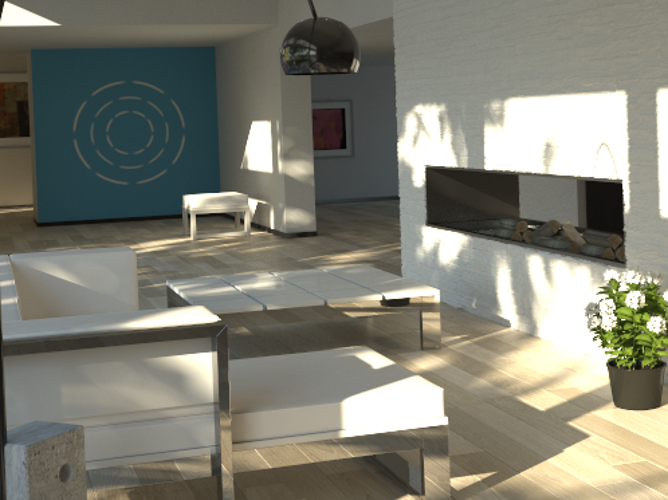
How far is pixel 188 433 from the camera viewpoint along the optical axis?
3482 millimetres

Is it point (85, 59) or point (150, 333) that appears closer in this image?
point (150, 333)

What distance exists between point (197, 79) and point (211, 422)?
12184 mm

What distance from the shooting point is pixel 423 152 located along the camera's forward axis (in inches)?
309

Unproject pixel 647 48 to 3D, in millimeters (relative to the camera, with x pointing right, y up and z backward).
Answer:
(1368, 877, -5087)

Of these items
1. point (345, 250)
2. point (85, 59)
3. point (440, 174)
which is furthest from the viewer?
point (85, 59)

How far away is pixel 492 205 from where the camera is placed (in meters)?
8.02

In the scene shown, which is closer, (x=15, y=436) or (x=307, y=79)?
(x=15, y=436)

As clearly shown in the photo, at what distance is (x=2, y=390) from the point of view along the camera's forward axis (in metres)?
2.85

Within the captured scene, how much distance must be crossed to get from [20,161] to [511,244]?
13.3 m

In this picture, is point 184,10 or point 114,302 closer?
point 114,302

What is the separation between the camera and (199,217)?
50.5ft

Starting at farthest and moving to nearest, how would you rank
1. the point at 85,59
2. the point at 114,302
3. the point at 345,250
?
the point at 85,59, the point at 345,250, the point at 114,302

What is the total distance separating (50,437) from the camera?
2907mm

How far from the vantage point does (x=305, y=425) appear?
358 centimetres

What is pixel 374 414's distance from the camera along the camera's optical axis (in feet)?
11.9

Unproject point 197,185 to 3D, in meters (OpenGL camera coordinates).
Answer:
(-1.75, 0.84, -15.43)

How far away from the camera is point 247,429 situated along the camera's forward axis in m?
3.53

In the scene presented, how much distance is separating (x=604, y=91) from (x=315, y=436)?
265 cm

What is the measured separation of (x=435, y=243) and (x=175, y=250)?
442cm

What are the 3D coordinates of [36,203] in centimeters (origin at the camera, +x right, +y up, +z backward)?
(-370, 60, -1506)

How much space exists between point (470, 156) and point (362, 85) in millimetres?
10160

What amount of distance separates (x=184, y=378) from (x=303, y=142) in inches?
350
